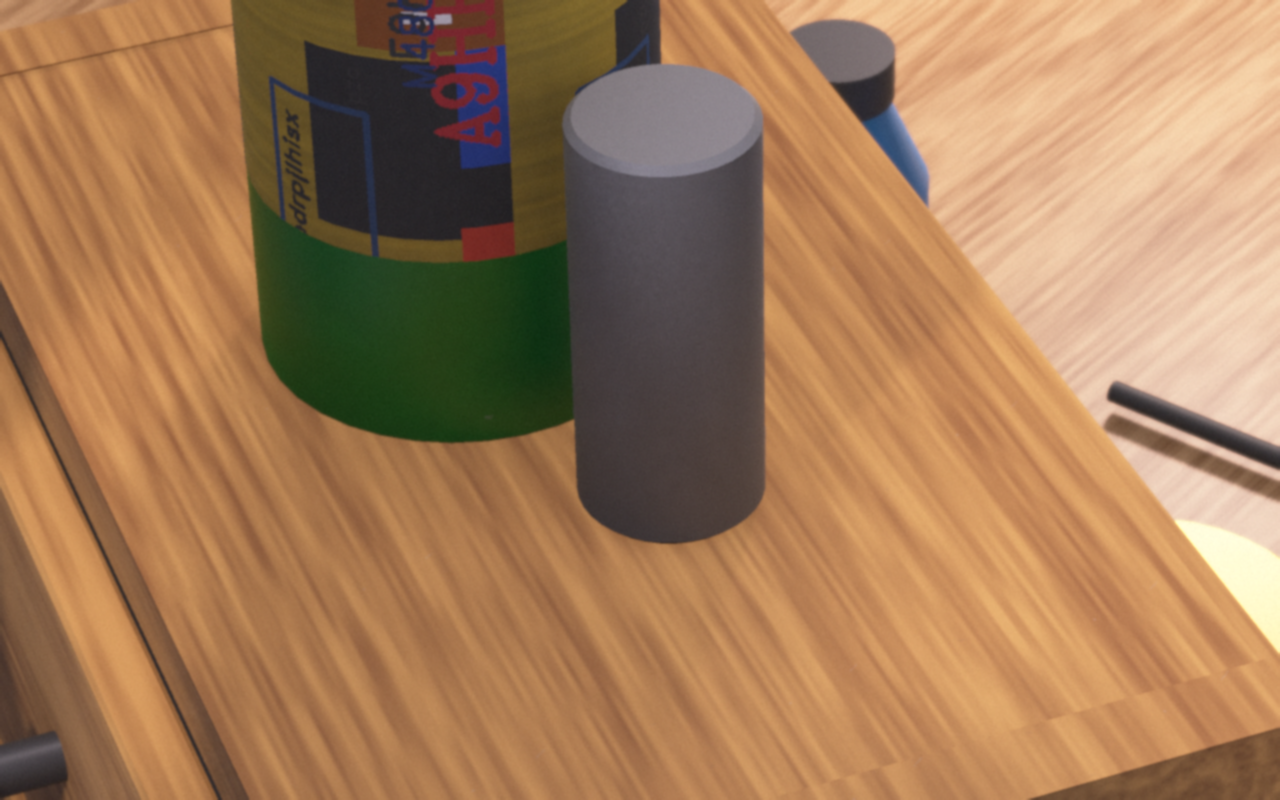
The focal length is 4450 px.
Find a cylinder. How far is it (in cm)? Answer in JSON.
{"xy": [666, 301], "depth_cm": 74.7}
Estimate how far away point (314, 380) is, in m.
0.809
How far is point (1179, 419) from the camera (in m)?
1.207
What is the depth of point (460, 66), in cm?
75.6
